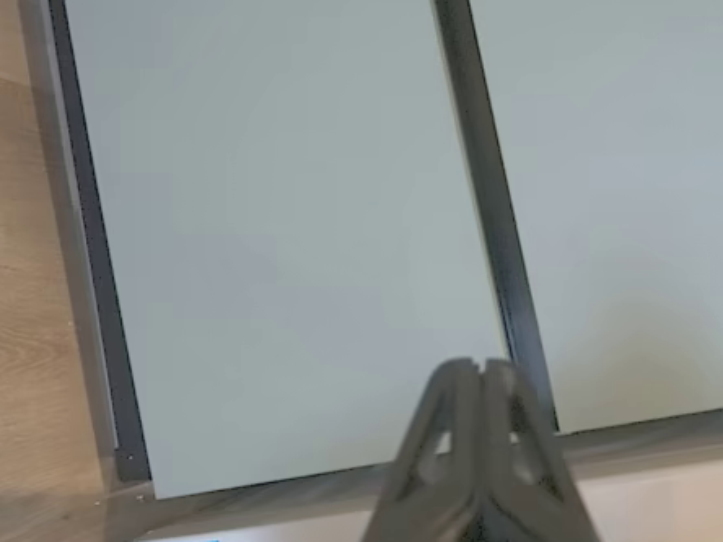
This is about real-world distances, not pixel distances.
As the crow flies, the spot at [502, 235] to the spot at [455, 23] is one hundred seventy-six millimetres.
The spot at [381, 165] and the spot at [49, 458] differ in depth, and the closer of them is the spot at [381, 165].
Between the spot at [590, 223] and the spot at [186, 370], the one that lies farther from the camera is the spot at [186, 370].
The distance from the spot at [186, 370] to the spot at [381, 165] is two hundred sixty-seven millimetres.
The spot at [590, 223] and the spot at [49, 458] are five hundred forty-nine millimetres apart.
